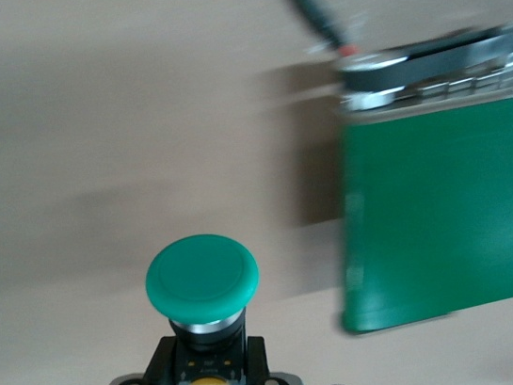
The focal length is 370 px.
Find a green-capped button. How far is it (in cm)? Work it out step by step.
Position in the image: (201, 279)
Opposite edges: (147, 292), (256, 265)
Apparent size = √((256 - 147)² + (292 - 265)²) = 112 px
Physical size ≈ 3.8 cm
Distance = focal length × physical size / apparent size = 370 × 3.8 / 112 = 12.6 cm
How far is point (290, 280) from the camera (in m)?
0.31
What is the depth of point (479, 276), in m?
0.24
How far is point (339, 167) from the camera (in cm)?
26.1
